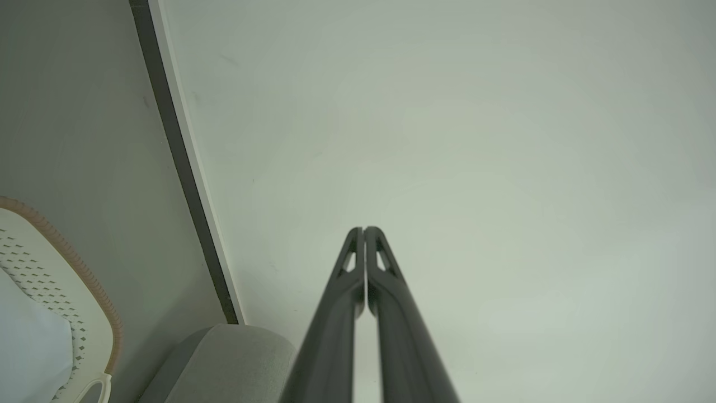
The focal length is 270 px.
Tell me if point 121,251 is beyond 24 cm from the camera. True or false? True
I'd like to know which is nearer the camera: point 117,345 or point 319,185. point 117,345
What depth would a depth sensor at the camera report for point 513,372 in cm? 104.9
Measure the straight-line distance from point 319,185 to point 551,264. Measure in cm. 71.4
